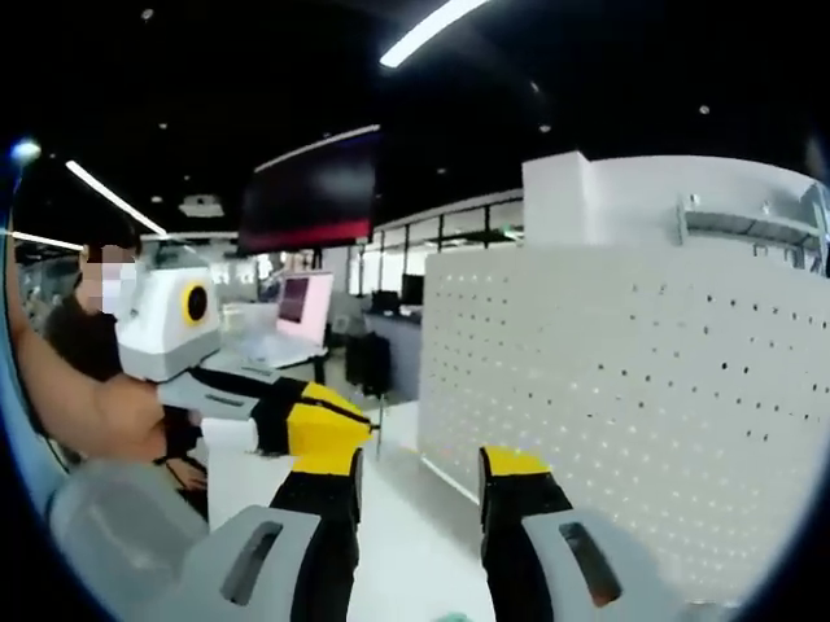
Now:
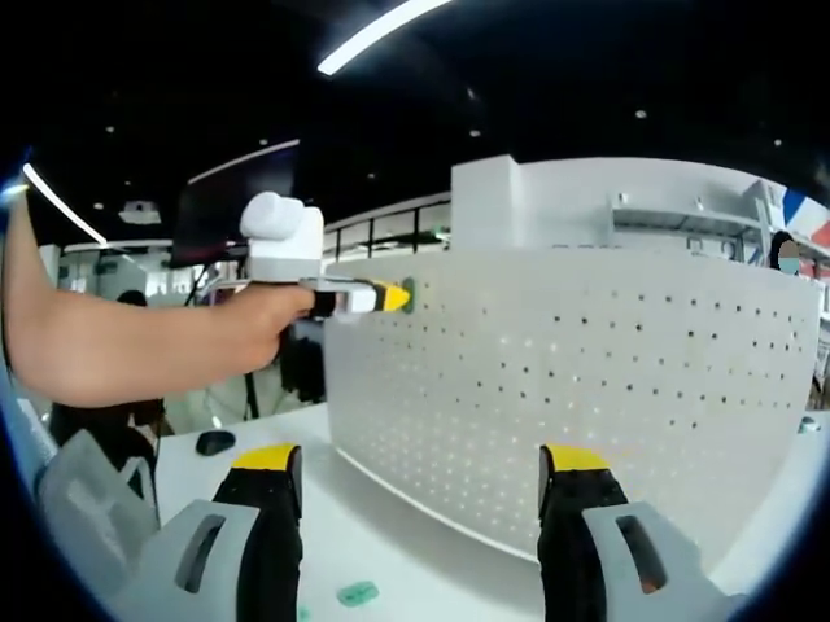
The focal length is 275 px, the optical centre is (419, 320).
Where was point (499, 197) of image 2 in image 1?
[572, 196]
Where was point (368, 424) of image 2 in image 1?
[467, 432]
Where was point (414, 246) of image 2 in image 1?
[484, 244]
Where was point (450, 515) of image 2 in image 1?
hidden
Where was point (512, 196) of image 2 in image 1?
[584, 195]
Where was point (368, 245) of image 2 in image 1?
[438, 242]
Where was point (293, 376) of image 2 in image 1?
[359, 369]
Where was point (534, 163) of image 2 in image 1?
[604, 161]
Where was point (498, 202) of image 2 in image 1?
[571, 201]
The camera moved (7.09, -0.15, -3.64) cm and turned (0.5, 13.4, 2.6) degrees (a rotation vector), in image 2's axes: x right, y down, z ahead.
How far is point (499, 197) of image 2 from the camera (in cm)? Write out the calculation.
Match in image 1: (572, 196)
Lens distortion: too large to triangulate
Depth by eye ~ 251.4 cm
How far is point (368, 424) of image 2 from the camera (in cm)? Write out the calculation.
Match in image 1: (467, 432)
Lens distortion: too large to triangulate
Depth by eye ~ 41.7 cm
